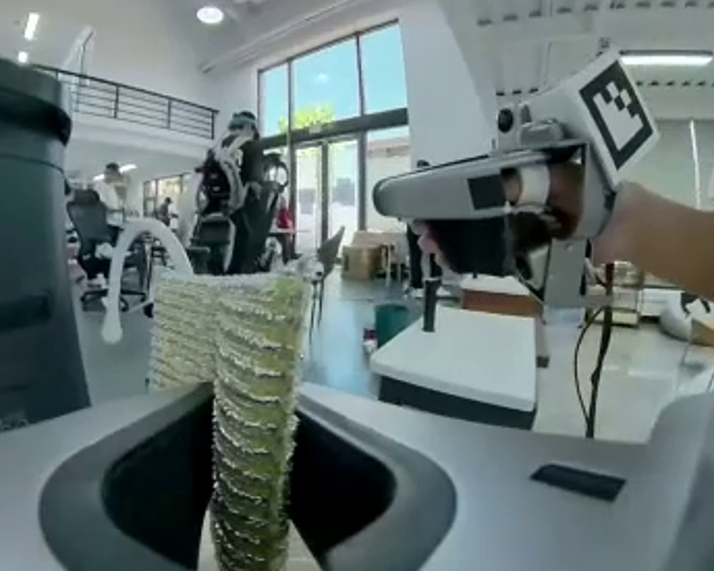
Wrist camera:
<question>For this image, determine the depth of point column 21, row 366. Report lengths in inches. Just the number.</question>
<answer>9.9</answer>
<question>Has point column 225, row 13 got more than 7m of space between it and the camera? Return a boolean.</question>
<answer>false</answer>
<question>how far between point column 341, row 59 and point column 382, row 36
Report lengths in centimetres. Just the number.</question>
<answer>86.1</answer>
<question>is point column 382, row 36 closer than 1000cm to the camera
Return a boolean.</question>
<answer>true</answer>
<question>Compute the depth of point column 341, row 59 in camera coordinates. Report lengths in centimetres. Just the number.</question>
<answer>485.5</answer>
